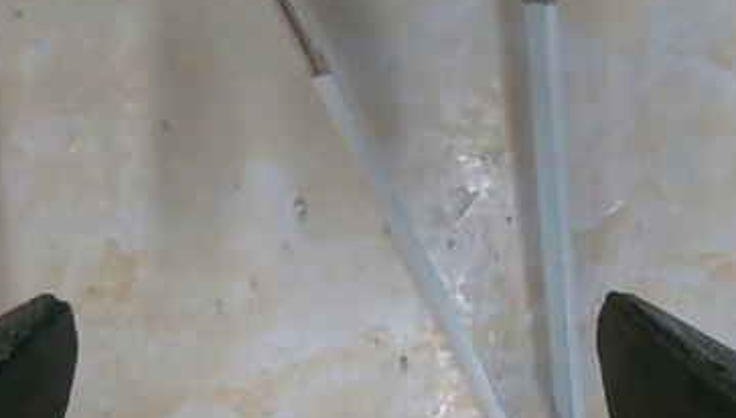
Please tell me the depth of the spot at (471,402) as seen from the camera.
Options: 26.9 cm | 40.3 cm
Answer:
26.9 cm
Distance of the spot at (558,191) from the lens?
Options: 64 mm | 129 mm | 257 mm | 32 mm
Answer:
257 mm
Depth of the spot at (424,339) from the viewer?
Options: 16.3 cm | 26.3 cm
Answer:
26.3 cm
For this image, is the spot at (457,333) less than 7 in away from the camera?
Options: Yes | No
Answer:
No
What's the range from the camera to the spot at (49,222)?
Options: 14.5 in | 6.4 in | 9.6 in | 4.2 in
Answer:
9.6 in
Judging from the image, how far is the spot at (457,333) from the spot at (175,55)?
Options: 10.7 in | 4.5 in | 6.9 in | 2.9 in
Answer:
4.5 in
